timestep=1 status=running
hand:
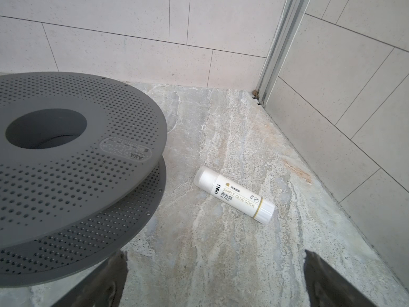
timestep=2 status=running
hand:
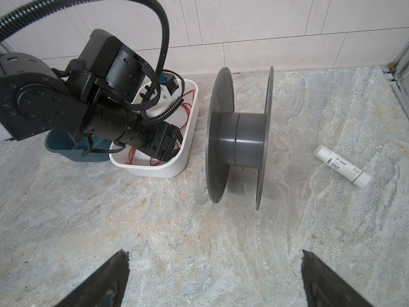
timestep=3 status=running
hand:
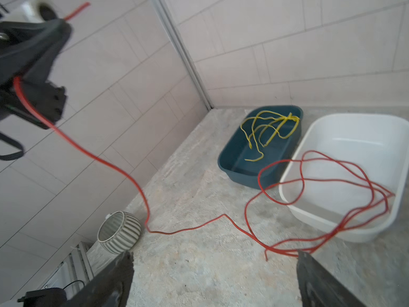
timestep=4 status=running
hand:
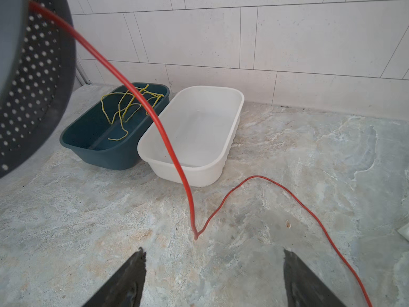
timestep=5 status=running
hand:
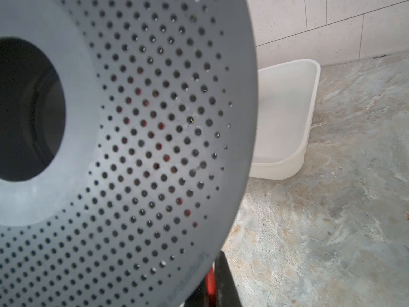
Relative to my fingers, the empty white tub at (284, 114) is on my right.
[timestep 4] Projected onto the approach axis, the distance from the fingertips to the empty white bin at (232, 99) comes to 0.378 m.
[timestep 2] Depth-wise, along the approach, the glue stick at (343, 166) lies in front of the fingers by 0.220 m.
